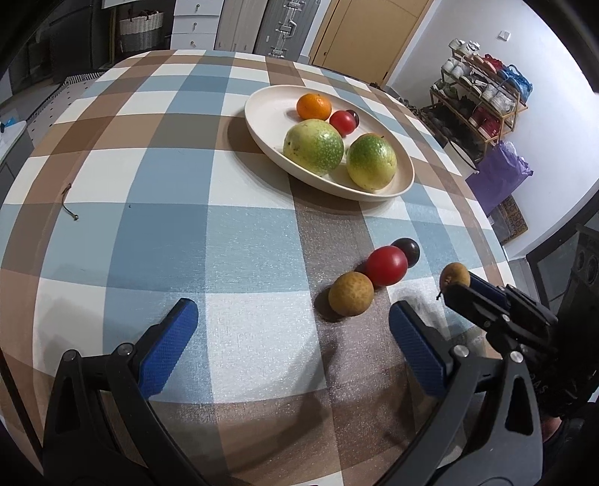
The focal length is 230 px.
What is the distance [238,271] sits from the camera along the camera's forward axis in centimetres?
13.9

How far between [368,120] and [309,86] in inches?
5.61

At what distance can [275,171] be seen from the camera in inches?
7.72

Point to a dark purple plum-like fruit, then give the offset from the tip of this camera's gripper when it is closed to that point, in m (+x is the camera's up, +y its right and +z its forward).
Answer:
(406,251), offset (0.021, 0.090, 0.036)

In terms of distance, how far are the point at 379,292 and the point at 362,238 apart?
1.87 inches

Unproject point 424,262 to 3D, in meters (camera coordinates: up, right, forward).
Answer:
(-0.027, 0.127, 0.197)

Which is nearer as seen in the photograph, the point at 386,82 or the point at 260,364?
the point at 260,364

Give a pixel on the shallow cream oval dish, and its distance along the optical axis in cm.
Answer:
(262,112), 22.6 cm

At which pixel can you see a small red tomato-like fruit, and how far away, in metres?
(386, 265), 0.148 metres

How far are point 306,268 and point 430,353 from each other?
0.100m

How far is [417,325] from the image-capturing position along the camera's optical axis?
8.2 centimetres

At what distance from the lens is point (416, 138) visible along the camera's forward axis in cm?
37.7

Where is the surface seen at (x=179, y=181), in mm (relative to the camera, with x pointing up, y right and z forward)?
(41, -88, 160)

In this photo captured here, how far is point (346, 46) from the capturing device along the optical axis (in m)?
1.660

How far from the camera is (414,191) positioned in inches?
10.18

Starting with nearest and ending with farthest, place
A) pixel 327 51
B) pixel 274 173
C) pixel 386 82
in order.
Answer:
pixel 274 173
pixel 327 51
pixel 386 82

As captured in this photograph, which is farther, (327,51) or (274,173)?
(327,51)

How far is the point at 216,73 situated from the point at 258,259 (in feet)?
1.061

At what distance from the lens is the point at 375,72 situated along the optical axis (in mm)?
1927

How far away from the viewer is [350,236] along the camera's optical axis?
0.183m
